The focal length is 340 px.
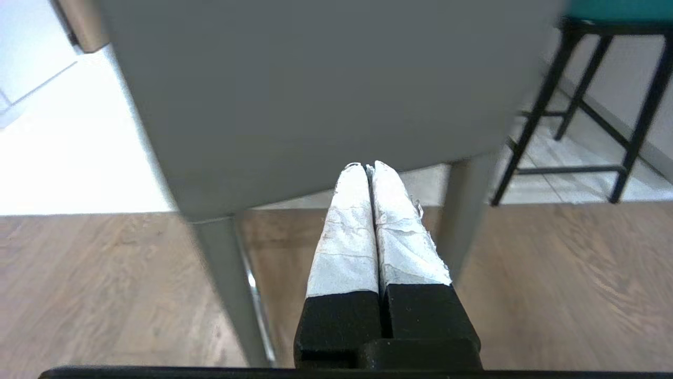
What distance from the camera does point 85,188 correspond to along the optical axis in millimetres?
1177

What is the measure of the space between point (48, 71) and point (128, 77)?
2037 mm

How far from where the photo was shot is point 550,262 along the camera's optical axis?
953 mm

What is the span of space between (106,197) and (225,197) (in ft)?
3.499

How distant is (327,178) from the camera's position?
13.66 inches

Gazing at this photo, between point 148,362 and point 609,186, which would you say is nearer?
point 148,362

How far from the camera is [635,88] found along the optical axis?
49.69 inches

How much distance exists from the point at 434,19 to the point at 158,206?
3.563 ft

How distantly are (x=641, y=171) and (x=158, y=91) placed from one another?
160.2 cm

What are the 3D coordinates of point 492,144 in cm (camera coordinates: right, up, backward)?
(18.1, 5.7, -39.8)

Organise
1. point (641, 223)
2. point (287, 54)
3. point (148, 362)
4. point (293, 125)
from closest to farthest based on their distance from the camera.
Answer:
point (287, 54) → point (293, 125) → point (148, 362) → point (641, 223)

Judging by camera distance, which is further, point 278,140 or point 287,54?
point 278,140

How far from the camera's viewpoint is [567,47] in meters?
0.834

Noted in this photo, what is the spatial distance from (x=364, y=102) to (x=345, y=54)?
1.90 inches

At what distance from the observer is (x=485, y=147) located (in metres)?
0.396

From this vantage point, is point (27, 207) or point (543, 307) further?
point (27, 207)

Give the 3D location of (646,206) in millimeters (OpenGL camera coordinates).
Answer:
(1023, -45, -1116)

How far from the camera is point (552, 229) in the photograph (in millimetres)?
1044

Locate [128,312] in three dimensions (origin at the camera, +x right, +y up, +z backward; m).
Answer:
(-0.520, -0.297, -0.838)

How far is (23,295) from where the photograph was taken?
87.2 centimetres

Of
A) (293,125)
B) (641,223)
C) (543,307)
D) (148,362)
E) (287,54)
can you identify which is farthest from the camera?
(641,223)

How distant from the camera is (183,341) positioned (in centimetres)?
78.4

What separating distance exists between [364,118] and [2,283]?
3.694ft
